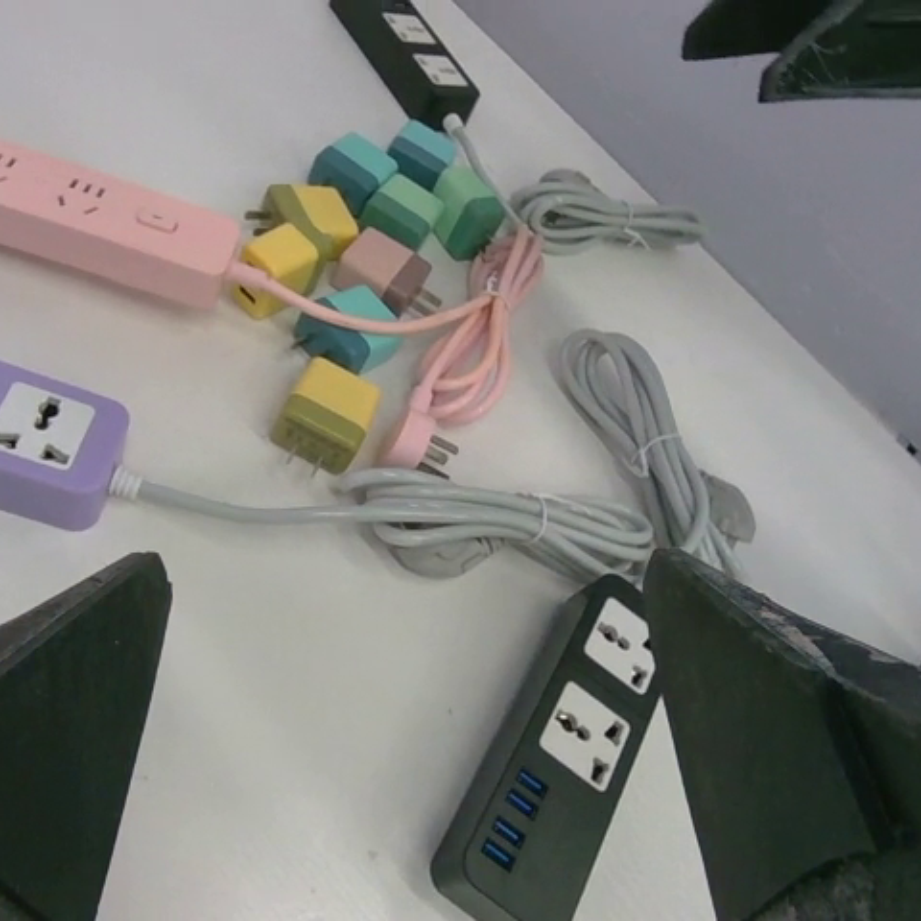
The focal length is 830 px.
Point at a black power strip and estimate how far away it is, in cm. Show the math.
Location: (519, 849)
Edge pixels: (502, 725), (622, 786)
Size in the image = sqrt((622 - 502)^2 + (786 - 725)^2) = 135 px
Physical size: about 5.4 cm
Distance = focal length * physical size / size in the image = 830 * 5.4 / 135 = 33.2 cm
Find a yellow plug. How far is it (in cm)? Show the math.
Location: (321, 426)
Edge pixels: (305, 458), (348, 372)
Size in the image = sqrt((348 - 305)^2 + (458 - 372)^2) = 96 px
Physical size: about 4.8 cm
Distance = focal length * physical size / size in the image = 830 * 4.8 / 96 = 41.5 cm
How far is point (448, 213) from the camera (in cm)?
53.6
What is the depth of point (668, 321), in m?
0.610
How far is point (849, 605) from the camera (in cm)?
51.7
